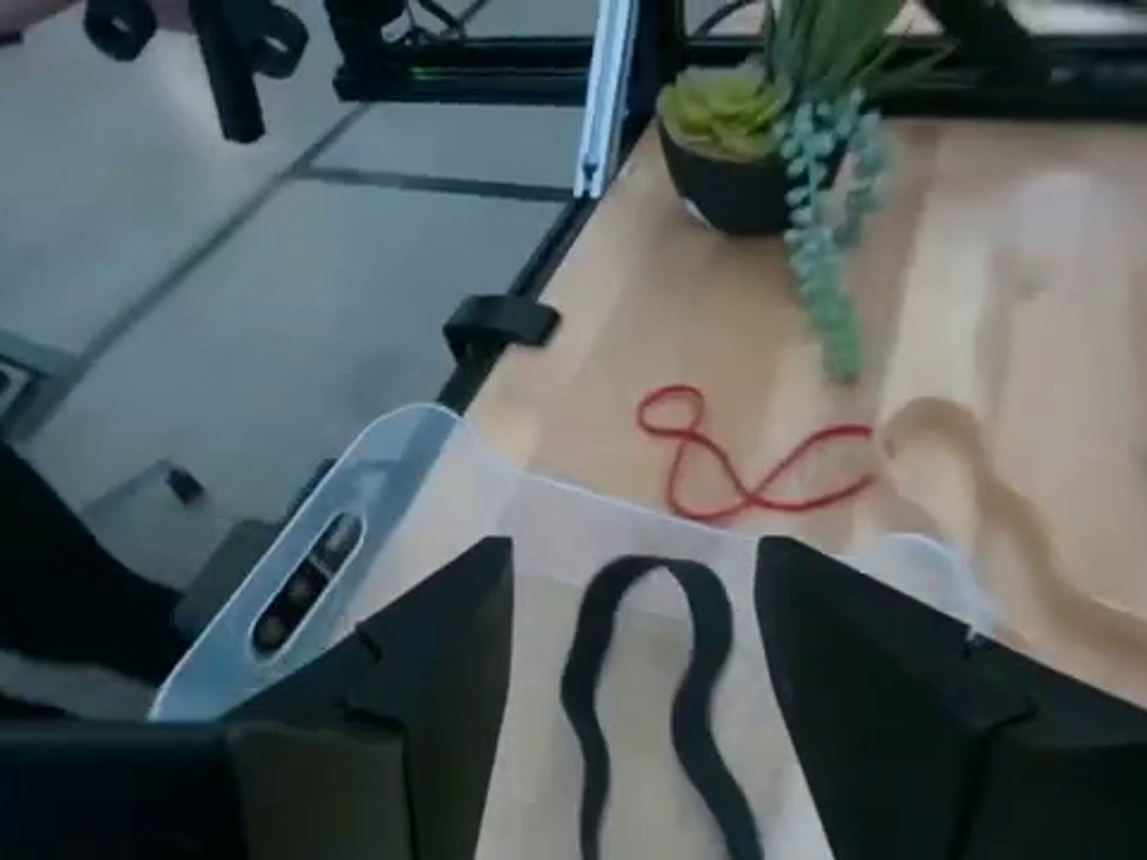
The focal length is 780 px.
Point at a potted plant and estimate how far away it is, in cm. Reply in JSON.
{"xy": [770, 123], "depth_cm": 36.9}
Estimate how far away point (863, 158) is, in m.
0.376
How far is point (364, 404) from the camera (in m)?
1.557
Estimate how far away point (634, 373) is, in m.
0.370
